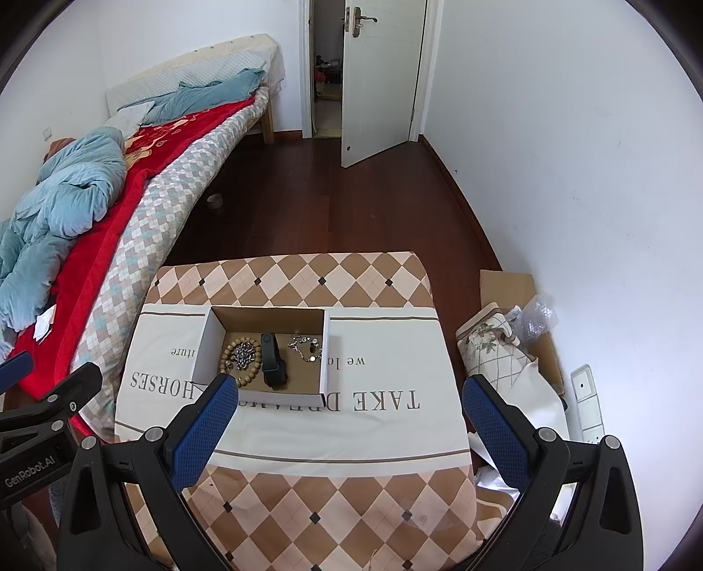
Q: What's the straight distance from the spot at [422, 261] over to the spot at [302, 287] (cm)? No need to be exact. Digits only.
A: 80
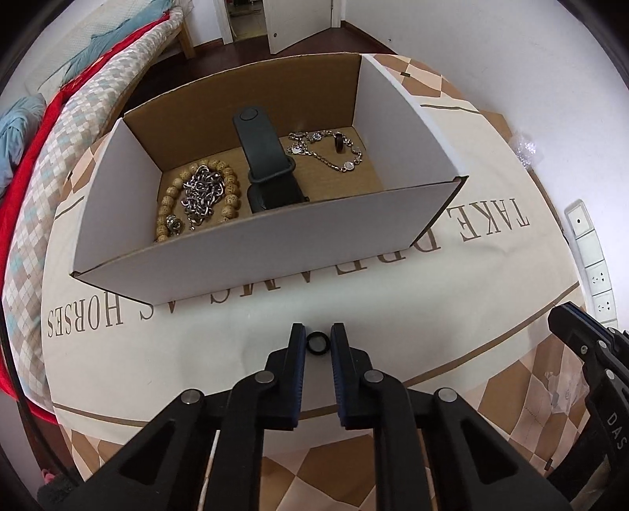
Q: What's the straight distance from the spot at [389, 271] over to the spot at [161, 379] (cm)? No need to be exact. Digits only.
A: 16
